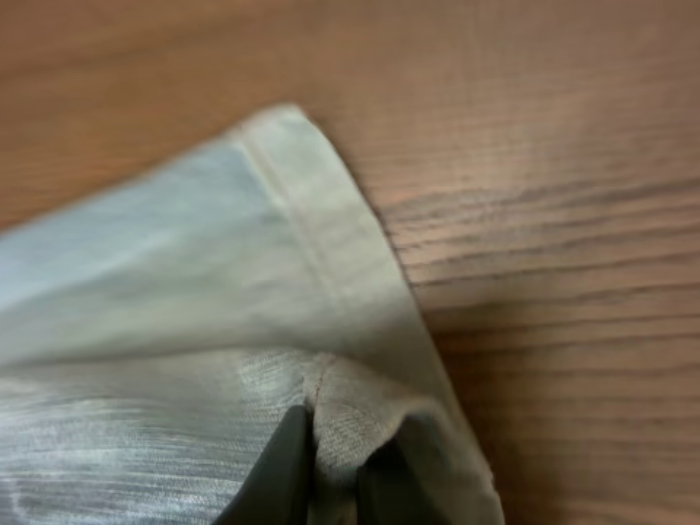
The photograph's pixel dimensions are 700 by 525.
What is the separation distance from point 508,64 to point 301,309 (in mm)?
133

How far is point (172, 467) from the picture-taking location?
0.210 metres

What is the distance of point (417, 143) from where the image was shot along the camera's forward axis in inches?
7.91

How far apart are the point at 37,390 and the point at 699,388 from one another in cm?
29.2

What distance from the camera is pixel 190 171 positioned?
0.726ft

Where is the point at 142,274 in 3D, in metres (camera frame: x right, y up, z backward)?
(-0.101, -0.006, -0.226)

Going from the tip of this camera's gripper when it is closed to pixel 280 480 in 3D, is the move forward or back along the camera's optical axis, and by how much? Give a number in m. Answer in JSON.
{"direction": "back", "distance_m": 0.031}

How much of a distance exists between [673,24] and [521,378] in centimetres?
14.6

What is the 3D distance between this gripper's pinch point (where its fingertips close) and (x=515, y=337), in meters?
0.118

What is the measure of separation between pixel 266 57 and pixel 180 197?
7.7 cm

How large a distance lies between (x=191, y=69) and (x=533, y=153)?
162mm

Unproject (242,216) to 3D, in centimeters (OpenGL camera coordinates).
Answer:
(-4.9, 2.1, -21.4)

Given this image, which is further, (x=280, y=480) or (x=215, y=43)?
(x=215, y=43)

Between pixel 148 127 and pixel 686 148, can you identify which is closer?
pixel 686 148

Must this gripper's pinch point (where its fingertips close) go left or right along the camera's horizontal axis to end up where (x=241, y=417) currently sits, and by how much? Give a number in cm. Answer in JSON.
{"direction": "left", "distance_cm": 4.4}

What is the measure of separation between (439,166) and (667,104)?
0.086 metres

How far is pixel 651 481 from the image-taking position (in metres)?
0.179

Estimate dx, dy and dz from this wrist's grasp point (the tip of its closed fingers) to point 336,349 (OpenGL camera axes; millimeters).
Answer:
(-2, -3, -108)

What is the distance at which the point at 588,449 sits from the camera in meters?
0.184

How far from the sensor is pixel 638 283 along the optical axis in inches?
7.13

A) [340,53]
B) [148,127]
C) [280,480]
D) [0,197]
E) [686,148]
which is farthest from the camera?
[0,197]

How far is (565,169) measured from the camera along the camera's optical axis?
188 mm

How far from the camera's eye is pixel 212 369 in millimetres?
213

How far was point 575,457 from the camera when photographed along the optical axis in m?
0.185

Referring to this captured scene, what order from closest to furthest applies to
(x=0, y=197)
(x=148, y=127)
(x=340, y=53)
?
(x=340, y=53), (x=148, y=127), (x=0, y=197)

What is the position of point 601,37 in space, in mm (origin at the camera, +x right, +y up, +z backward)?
(97, 87, -186)
